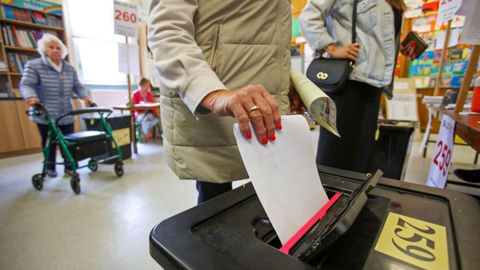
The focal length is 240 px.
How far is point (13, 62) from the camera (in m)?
3.260
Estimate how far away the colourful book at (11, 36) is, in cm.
322.9
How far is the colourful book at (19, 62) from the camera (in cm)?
331.6
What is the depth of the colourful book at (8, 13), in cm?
317.3
